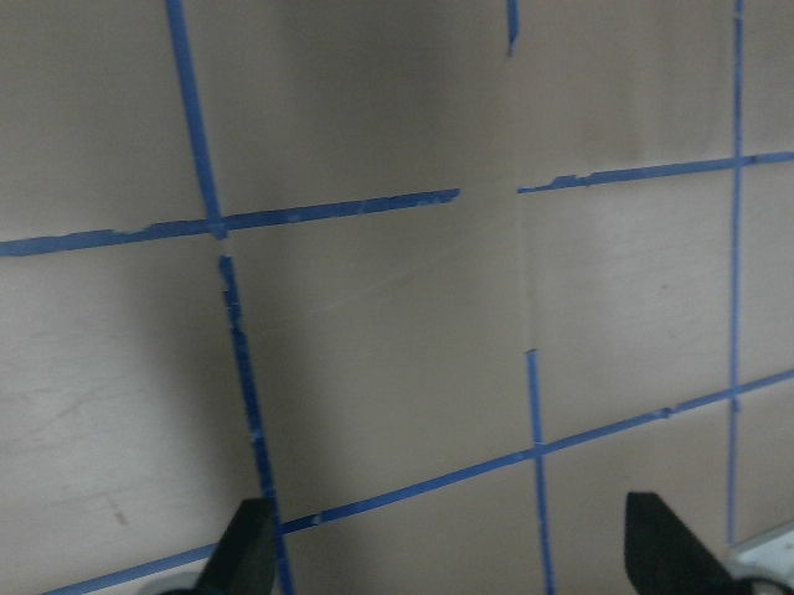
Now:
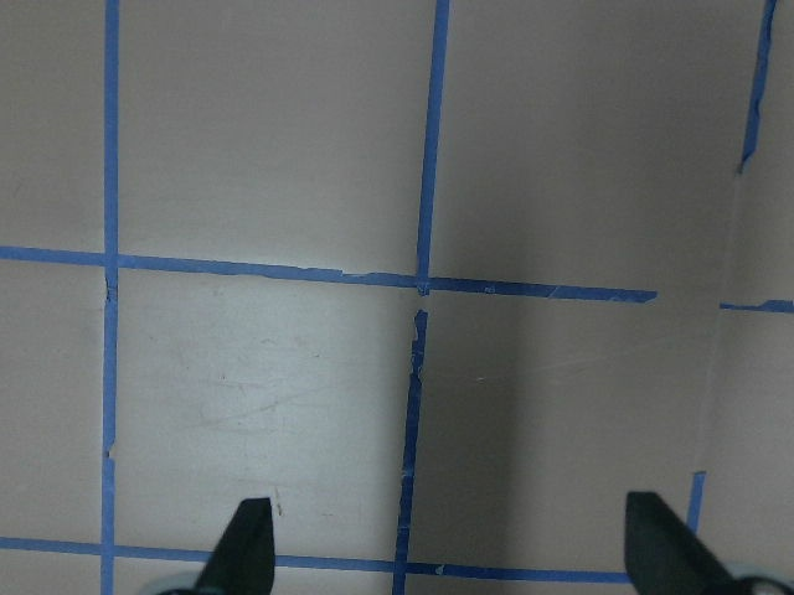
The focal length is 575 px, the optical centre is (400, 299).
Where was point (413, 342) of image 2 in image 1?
[224, 294]
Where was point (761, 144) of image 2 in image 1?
[523, 24]
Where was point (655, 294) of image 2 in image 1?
[458, 191]
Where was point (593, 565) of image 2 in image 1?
[458, 464]
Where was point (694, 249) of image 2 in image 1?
[484, 139]
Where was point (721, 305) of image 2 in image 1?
[518, 189]
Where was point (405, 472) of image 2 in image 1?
[253, 435]
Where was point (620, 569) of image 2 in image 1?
[482, 459]
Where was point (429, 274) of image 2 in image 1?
[222, 213]
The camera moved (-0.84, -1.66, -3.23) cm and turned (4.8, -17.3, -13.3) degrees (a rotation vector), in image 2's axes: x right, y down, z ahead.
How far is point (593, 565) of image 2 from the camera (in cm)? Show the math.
Match in image 1: (458, 464)
Lens distortion: small
Corrected for the turn = (458, 464) rotated by (-4.8, 17.3, 13.3) degrees = (596, 563)
Shift in x = 596 - 593 = 3 px, too small to triangulate
Depth ≈ 48.6 cm
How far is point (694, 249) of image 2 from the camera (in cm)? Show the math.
Match in image 1: (484, 139)
Lens distortion: small
Corrected for the turn = (484, 139) rotated by (-4.8, 17.3, 13.3) degrees = (704, 223)
Shift in y = 223 - 249 = -26 px
Pixels from centre = 223 - 299 = -76 px
Depth = (focal length × move down - pixels from centre × move ahead) / shift = (575 × (-1.66) - (-76) × (-3.23)) / (-26) = (-954.5 - 245.48) / (-26) = -1199.98 / (-26) = 46.2 cm
